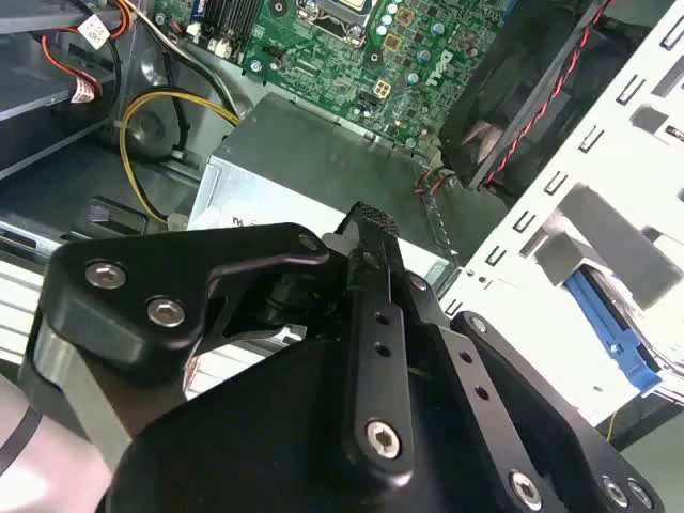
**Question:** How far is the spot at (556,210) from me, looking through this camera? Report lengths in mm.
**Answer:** Maybe 379 mm.

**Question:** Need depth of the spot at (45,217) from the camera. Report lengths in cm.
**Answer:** The camera is 23.8 cm from the spot at (45,217).

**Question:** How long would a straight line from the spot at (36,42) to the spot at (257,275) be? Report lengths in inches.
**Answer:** Estimated: 10.6 in.

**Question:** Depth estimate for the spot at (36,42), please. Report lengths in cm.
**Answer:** It's 25.9 cm away.

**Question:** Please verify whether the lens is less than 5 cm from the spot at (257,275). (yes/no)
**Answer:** no

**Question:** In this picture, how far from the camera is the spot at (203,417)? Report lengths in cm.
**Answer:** The spot at (203,417) sits about 6.4 cm away.

